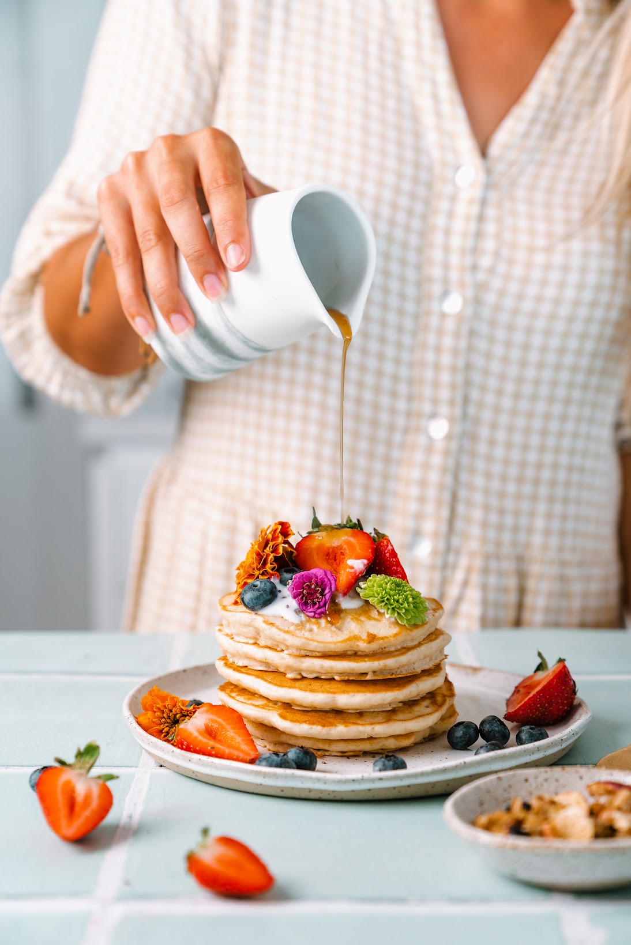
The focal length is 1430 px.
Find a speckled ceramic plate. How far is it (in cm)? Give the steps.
Position in the image: (357, 769)
Edges: (146, 747), (570, 747)
Size in pixels = 570 - 146 = 424 px
Physical size ~ 19.8 cm
Depth = focal length * physical size / size in pixels = 1430 * 19.8 / 424 = 66.8 cm
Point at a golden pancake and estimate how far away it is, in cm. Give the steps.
Position in the image: (338, 662)
Edges: (226, 655), (442, 658)
Size in pixels = sqrt((442 - 226)**2 + (658 - 655)**2) = 216 px
Physical size ~ 10.7 cm
Depth = focal length * physical size / size in pixels = 1430 * 10.7 / 216 = 70.8 cm
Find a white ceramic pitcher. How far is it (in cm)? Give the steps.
Position in the image: (276, 283)
Edges: (172, 367), (363, 212)
Size in pixels = sqrt((363 - 172)**2 + (367 - 212)**2) = 246 px
Physical size ~ 13.0 cm
Depth = focal length * physical size / size in pixels = 1430 * 13.0 / 246 = 75.6 cm
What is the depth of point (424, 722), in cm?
70.8
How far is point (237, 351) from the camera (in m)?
0.775
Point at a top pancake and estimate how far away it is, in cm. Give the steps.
Position in the image: (327, 630)
Edges: (223, 627), (431, 631)
Size in pixels = sqrt((431 - 223)**2 + (631 - 627)**2) = 208 px
Physical size ~ 10.3 cm
Depth = focal length * physical size / size in pixels = 1430 * 10.3 / 208 = 70.8 cm
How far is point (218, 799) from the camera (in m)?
0.659
